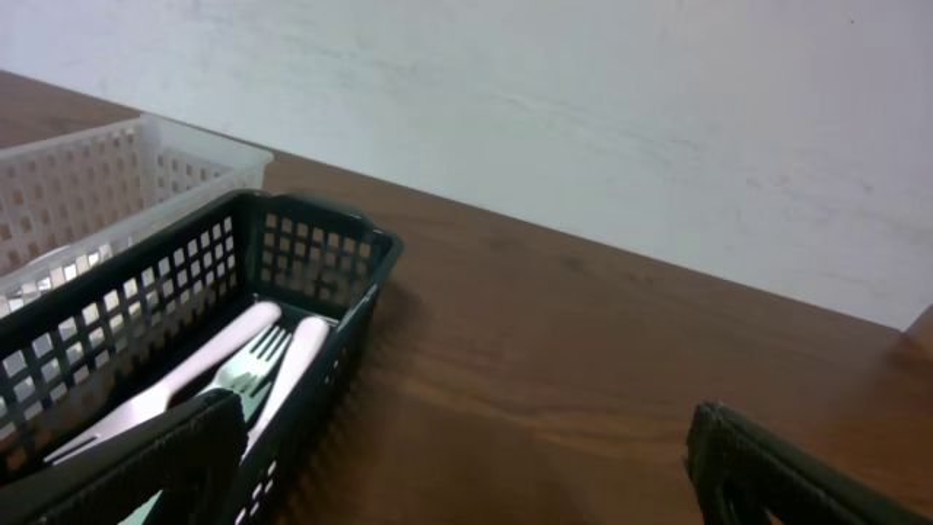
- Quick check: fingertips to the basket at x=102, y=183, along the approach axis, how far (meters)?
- 0.278 meters
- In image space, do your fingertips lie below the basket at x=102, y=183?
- Yes
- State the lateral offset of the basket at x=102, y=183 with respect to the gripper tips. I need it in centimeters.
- Left 27.8 centimeters
